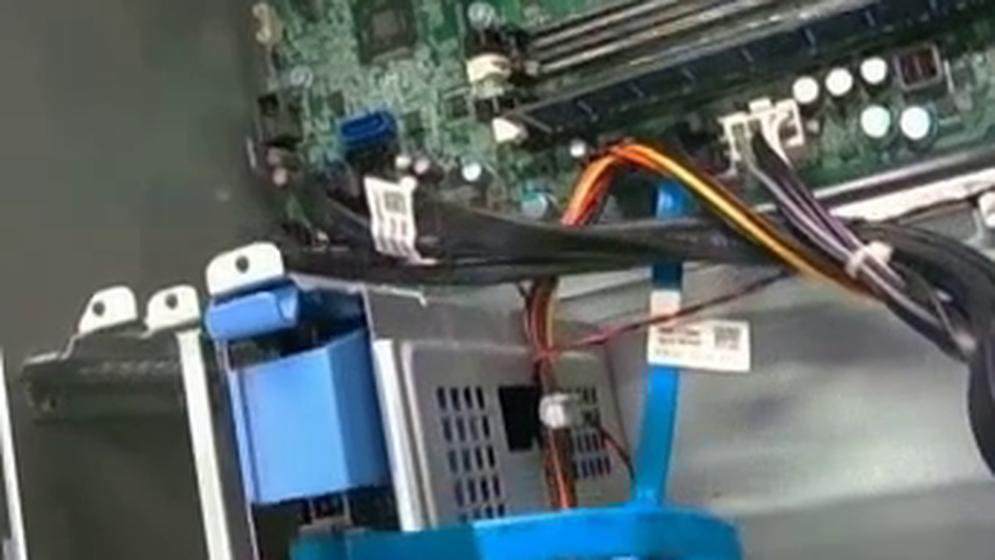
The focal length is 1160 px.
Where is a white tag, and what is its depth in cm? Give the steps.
Location: (684, 342)
Edges: (649, 347), (748, 347)
Span in the image = 748 - 649 = 99 px
Physical span ≈ 2.4 cm
Depth = focal length × physical span / span in the image = 1160 × 2.4 / 99 = 28.1 cm
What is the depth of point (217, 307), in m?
0.217
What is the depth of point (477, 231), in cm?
28.2
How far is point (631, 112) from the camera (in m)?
0.325
